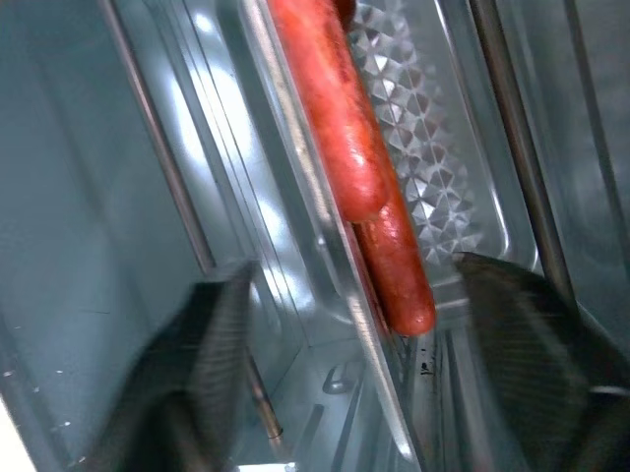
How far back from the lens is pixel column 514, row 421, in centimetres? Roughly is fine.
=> 7 centimetres
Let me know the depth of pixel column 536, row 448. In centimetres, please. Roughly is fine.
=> 7 centimetres
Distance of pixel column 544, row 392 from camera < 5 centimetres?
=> no
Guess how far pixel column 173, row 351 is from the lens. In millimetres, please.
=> 65 millimetres
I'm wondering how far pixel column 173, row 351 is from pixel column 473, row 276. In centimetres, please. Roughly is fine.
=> 7 centimetres
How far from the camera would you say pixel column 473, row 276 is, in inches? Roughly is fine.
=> 4 inches
